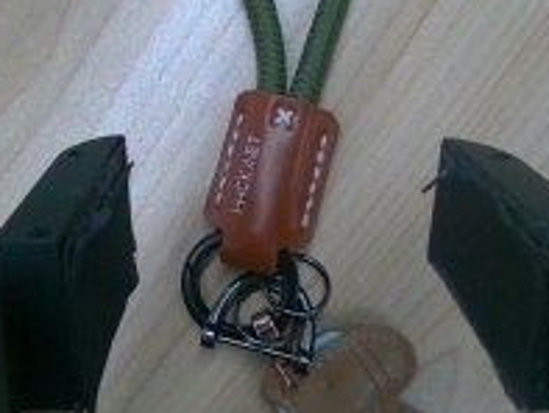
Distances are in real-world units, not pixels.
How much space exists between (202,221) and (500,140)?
0.076 m

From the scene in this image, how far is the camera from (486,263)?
0.095 metres

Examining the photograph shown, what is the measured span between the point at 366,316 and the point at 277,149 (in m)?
0.047

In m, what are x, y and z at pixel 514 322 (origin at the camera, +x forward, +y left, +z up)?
(0.087, -0.034, -0.016)

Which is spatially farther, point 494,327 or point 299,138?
point 299,138

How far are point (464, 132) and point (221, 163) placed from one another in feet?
0.199

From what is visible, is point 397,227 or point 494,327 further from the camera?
point 397,227

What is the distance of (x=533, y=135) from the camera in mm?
152

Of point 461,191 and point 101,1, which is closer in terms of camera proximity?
point 461,191

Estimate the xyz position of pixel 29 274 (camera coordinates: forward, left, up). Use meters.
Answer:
(0.075, 0.031, -0.009)

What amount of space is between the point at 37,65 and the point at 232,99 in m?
0.049

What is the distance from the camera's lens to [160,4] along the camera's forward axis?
0.149 meters

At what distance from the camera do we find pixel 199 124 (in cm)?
14.9

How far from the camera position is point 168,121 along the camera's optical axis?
14.8cm

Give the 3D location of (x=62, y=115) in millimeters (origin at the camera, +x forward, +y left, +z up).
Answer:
(147, 53, 22)

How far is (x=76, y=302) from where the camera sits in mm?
78

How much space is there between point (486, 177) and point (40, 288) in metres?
0.067

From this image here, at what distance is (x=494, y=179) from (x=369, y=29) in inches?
2.78

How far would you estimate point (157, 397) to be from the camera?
14.6 centimetres

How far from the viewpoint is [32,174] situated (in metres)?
0.146

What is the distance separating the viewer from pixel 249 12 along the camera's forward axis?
0.147 metres
